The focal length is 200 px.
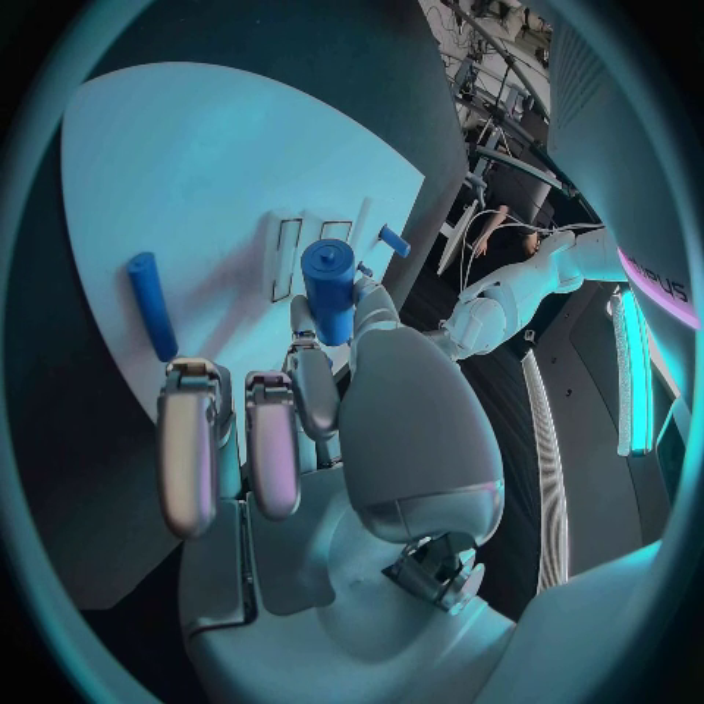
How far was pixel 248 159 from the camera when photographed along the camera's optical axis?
0.080 meters

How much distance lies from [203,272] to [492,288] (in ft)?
1.468

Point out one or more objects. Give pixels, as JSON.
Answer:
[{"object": "dark panel", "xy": [656, 288]}]

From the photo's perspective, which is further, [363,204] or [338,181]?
[363,204]

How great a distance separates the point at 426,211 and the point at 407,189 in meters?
0.164

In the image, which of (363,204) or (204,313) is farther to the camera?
(363,204)

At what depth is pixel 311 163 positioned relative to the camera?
114 millimetres

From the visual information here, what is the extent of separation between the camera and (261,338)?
0.589 feet

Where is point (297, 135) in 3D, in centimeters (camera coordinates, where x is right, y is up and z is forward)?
(-3.1, 10.7, 9.2)

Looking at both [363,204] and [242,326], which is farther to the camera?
[363,204]

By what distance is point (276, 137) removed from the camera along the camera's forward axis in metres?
0.084

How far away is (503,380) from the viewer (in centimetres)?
180.7

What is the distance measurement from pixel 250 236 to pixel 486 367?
2245mm

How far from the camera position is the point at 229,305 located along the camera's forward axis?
12.7cm

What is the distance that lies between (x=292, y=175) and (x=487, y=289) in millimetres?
392

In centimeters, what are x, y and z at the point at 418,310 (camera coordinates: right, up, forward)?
(63.2, 29.1, 166.0)

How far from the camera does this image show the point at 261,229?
0.377 ft

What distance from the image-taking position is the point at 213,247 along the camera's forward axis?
0.093 metres
